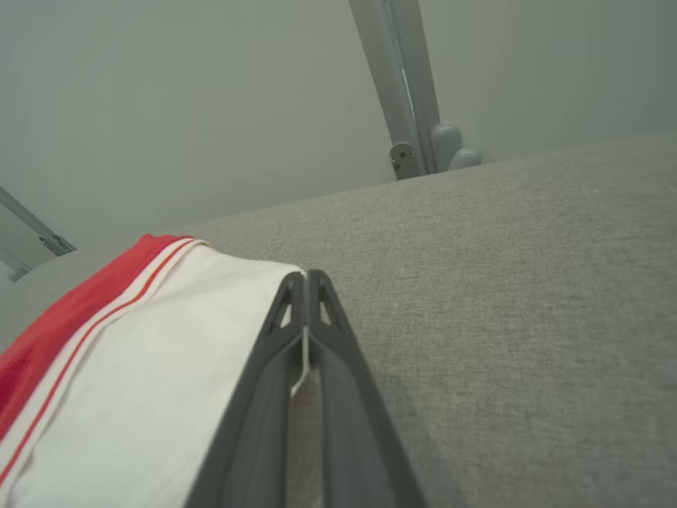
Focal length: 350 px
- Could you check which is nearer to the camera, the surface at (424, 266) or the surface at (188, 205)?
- The surface at (424, 266), I think.
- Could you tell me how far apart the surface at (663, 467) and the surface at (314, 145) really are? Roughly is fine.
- 51 cm
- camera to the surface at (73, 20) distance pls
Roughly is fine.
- Estimated at 43 cm.
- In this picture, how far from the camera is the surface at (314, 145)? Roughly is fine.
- About 54 cm from the camera.
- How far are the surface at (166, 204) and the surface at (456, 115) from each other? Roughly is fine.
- Straight line: 55 cm.
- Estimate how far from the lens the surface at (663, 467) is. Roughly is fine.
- Estimated at 9 cm.
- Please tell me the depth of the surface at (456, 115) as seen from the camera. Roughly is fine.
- 48 cm from the camera.
